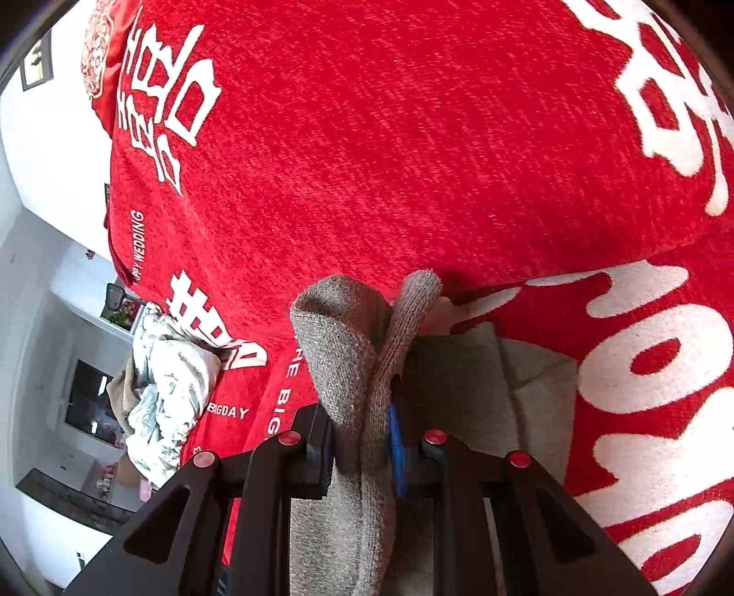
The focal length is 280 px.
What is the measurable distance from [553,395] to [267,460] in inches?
6.69

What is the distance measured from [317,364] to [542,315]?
186 mm

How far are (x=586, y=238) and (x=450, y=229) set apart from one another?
92 mm

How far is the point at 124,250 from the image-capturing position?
0.555 meters

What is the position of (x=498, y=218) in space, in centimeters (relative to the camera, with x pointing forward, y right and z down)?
(14.6, 8.3, -5.7)

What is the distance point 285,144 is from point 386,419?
0.191 meters

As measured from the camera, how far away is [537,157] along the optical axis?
110 millimetres

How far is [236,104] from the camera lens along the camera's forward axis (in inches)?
6.54

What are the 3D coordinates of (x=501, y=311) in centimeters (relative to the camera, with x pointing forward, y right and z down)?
(22.5, 12.4, -0.2)

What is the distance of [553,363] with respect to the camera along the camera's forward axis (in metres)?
0.157

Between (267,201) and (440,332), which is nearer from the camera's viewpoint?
(267,201)

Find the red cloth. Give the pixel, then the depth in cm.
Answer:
(413,138), 13.7 cm

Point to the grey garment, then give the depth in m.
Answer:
[349, 349], 0.105 m

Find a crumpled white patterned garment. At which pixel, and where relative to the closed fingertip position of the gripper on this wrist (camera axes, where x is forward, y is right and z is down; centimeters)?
(170, 381), offset (55.6, -56.5, 16.5)

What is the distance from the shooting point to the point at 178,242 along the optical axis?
1.415ft

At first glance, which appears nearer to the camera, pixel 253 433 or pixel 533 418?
pixel 533 418

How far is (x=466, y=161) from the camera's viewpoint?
132 mm

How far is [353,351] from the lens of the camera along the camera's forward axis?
105mm

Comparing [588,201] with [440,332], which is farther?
[440,332]

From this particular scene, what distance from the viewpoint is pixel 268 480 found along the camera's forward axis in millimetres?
60
